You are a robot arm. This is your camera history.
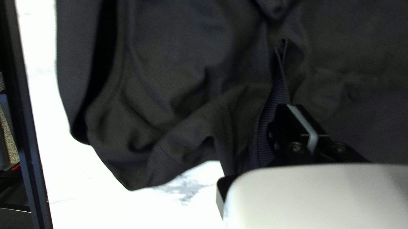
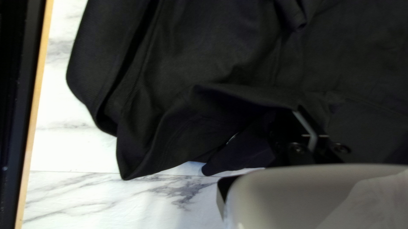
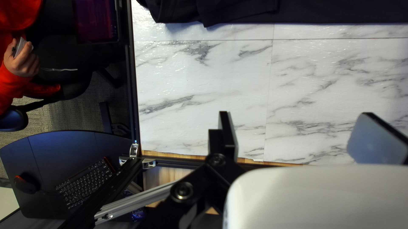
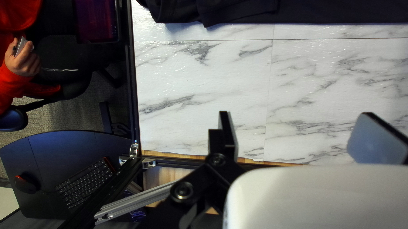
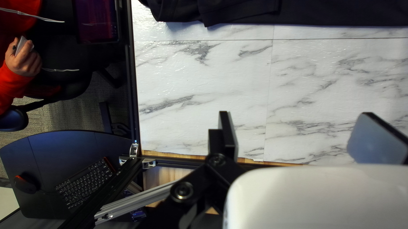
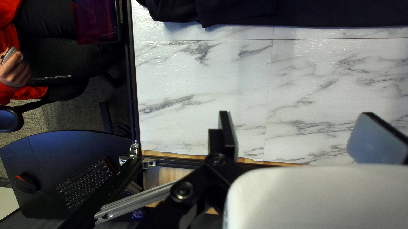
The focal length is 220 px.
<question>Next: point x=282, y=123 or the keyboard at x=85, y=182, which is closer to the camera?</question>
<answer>point x=282, y=123</answer>
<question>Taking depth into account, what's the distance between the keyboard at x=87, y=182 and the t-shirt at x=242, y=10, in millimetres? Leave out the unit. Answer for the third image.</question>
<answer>808</answer>
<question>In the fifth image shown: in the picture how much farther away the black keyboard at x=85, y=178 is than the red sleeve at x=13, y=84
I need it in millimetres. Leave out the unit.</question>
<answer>124</answer>
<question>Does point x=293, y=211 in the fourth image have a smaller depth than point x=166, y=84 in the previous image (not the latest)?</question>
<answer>Yes.</answer>
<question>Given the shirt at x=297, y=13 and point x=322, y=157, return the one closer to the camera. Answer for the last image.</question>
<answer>shirt at x=297, y=13</answer>
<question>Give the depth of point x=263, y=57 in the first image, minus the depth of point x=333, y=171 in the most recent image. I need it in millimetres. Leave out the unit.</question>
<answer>108</answer>
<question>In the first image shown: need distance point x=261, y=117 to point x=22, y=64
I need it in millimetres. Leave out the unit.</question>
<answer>209</answer>
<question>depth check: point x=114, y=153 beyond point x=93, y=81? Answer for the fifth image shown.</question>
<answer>No.</answer>
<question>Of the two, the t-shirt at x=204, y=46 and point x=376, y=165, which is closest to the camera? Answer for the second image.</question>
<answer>point x=376, y=165</answer>
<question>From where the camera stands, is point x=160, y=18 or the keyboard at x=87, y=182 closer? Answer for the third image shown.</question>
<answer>point x=160, y=18</answer>
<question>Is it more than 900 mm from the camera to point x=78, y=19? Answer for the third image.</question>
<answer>No.</answer>
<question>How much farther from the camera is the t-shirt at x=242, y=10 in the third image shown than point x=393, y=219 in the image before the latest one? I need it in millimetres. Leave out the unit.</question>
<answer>384</answer>
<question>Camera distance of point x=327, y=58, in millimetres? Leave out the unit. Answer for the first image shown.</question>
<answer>190</answer>
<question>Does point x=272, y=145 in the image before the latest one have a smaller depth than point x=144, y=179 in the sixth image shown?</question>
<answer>Yes.</answer>
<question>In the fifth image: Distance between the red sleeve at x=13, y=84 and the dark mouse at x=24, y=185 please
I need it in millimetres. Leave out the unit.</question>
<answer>444</answer>
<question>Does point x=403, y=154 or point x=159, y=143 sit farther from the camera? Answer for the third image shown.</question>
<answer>point x=159, y=143</answer>
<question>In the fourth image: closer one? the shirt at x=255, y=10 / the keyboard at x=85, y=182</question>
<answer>shirt</answer>
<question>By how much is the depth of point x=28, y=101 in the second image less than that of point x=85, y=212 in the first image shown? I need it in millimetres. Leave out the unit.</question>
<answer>106</answer>
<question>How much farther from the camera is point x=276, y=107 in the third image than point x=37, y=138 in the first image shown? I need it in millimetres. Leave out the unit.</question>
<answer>275</answer>
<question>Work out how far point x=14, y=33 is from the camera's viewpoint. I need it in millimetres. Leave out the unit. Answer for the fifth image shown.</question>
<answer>836</answer>
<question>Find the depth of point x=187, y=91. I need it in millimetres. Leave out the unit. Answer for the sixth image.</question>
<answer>521</answer>
